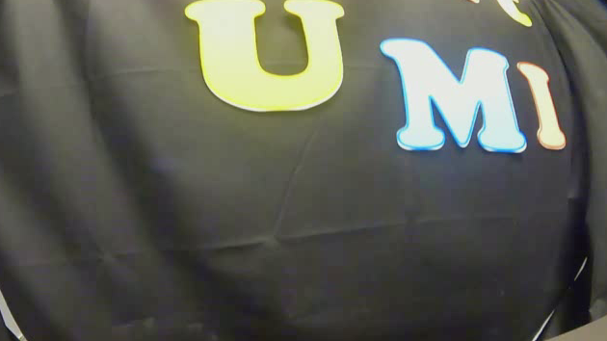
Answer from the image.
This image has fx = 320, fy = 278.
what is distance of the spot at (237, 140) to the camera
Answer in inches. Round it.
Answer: Approx. 22 inches.
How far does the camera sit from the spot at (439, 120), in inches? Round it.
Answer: Approx. 26 inches.
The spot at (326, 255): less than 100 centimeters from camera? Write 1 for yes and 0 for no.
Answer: 1
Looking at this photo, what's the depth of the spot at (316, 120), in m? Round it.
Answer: Approx. 0.61 meters.
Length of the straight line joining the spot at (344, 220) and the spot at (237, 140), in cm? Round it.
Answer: Approx. 27 centimeters.
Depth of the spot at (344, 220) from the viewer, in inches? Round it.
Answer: Approx. 24 inches.
